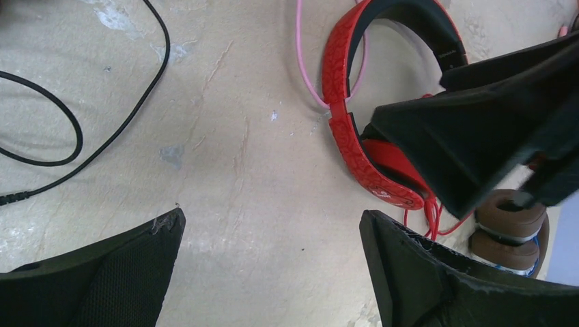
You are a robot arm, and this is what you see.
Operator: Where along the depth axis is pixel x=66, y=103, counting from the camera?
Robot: 17.2 cm
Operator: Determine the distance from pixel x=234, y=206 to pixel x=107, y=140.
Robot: 10.0 cm
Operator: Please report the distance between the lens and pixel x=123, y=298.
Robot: 9.4 cm
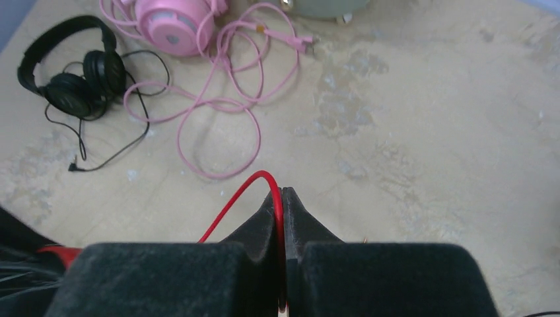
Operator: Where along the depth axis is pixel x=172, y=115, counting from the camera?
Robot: 45.2 cm
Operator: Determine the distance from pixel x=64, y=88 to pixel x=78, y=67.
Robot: 9.6 cm
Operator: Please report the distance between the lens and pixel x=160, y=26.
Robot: 38.6 cm
